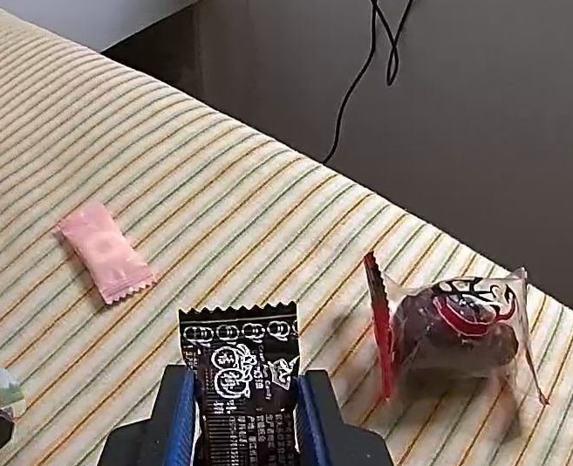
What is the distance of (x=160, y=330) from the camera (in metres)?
0.193

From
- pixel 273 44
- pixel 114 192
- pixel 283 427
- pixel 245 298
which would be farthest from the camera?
pixel 273 44

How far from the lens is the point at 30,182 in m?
0.236

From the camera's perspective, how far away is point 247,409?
0.378 feet

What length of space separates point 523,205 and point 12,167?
1.614ft

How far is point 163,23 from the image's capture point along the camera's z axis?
666 millimetres

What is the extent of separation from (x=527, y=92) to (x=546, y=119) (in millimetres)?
31

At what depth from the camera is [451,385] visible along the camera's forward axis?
0.616 ft

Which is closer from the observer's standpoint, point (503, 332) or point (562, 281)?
point (503, 332)

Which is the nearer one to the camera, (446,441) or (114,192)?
(446,441)

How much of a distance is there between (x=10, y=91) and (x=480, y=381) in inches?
11.47

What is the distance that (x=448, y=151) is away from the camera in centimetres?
56.4

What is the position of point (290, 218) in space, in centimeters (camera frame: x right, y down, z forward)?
(0.2, -0.6, 23.2)

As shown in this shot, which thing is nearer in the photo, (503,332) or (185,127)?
(503,332)

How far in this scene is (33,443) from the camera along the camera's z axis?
0.160 metres

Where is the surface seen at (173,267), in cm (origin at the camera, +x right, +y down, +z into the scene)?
(-4.5, 1.4, 21.1)

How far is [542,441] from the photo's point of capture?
0.570 feet

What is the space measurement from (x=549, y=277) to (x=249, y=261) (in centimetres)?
47.6

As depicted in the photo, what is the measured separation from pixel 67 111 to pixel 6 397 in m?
0.171

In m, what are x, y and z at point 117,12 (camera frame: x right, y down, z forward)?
(-0.182, -0.244, 0.536)

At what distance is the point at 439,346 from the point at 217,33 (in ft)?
1.969

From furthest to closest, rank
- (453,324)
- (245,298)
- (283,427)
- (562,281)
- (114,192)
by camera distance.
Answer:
1. (562,281)
2. (114,192)
3. (245,298)
4. (453,324)
5. (283,427)

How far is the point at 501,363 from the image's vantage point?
17.6 centimetres
